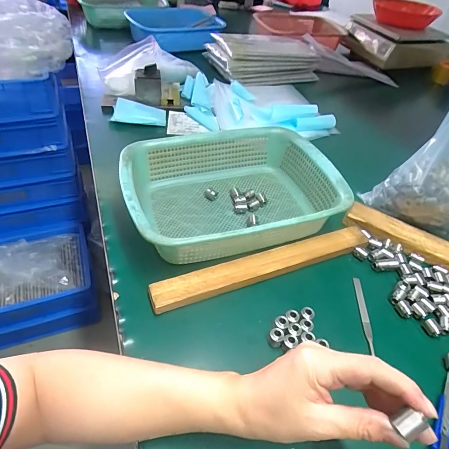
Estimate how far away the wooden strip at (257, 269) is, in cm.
43.3
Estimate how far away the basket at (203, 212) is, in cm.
48.4
